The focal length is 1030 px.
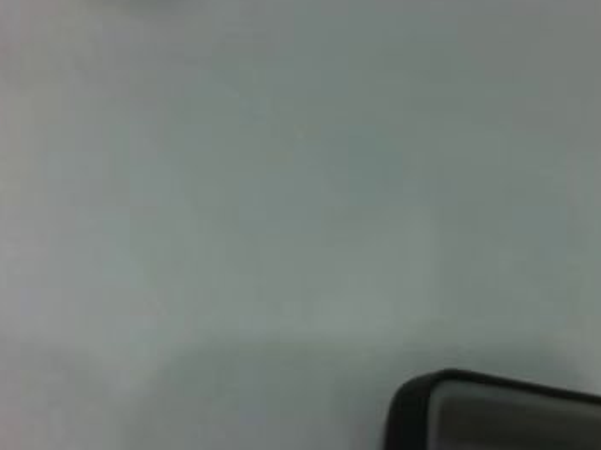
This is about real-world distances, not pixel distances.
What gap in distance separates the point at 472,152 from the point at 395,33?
0.114 ft

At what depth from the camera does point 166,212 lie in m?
0.21

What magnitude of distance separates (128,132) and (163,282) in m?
0.03

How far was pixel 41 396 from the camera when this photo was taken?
7.70 inches

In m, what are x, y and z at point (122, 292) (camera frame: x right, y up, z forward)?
(-0.035, -0.013, 0.205)

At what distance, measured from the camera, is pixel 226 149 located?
224 millimetres

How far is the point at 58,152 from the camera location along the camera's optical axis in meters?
0.21

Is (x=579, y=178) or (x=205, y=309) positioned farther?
(x=579, y=178)

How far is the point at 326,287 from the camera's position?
8.83 inches

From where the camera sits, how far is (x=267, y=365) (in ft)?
0.70

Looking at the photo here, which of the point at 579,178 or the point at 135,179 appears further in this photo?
the point at 579,178

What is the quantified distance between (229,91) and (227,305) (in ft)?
0.16

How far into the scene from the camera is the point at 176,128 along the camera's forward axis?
8.65 inches

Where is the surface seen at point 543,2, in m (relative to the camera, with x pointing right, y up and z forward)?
(0.066, 0.060, 0.281)

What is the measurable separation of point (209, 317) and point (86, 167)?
3.8cm

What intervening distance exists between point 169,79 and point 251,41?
0.02 meters

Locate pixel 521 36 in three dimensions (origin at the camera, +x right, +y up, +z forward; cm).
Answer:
(5.8, 5.0, 27.4)

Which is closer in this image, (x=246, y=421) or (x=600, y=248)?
(x=246, y=421)

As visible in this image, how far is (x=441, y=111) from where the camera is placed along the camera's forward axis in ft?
0.84

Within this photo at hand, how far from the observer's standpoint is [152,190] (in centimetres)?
21.3

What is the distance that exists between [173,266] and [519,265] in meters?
0.09
